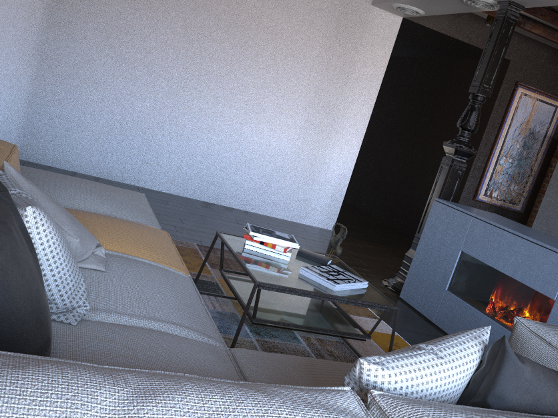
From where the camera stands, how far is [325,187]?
6574 millimetres

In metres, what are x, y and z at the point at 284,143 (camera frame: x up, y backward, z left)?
(0.69, -6.29, -0.06)

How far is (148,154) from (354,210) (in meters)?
4.03

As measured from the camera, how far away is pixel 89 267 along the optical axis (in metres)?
2.05

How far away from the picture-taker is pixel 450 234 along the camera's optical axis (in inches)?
168

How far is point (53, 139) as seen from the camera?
5538 millimetres

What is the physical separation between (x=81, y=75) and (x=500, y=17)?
3636 mm

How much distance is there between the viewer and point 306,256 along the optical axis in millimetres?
3240

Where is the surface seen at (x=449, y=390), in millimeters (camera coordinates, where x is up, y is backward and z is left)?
(-429, -1393, -403)

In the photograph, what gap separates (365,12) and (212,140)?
2073 mm

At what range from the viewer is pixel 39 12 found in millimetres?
5238

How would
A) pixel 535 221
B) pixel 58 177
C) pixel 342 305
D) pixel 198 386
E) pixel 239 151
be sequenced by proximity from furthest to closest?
pixel 535 221 → pixel 239 151 → pixel 342 305 → pixel 58 177 → pixel 198 386

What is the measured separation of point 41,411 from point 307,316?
7.29 ft

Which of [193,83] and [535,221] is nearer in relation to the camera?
[193,83]

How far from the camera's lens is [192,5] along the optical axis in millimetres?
5639

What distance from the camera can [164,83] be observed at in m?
5.74

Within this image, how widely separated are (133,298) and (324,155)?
15.5 ft

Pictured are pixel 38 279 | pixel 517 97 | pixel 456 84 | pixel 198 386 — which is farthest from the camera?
pixel 456 84

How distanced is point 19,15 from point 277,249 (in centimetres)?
366

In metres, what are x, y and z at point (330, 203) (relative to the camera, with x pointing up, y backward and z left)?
(0.07, -6.64, -0.58)

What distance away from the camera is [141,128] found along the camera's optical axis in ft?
18.9

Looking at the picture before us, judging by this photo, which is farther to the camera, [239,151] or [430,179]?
[430,179]

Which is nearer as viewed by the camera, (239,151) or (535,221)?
(239,151)
